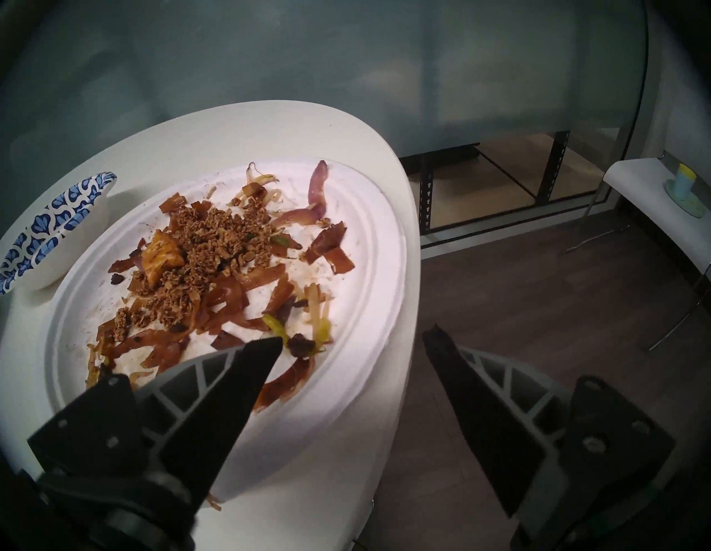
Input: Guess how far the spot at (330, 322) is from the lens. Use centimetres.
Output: Depth: 13.7 cm.
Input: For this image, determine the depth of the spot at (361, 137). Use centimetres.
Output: 28.9 cm, roughly.
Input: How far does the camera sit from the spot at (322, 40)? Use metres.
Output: Its depth is about 0.581 m.
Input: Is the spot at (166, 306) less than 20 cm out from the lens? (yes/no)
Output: Yes
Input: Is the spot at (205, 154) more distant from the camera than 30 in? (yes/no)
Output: No
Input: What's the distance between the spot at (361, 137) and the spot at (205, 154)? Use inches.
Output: approx 8.3 in
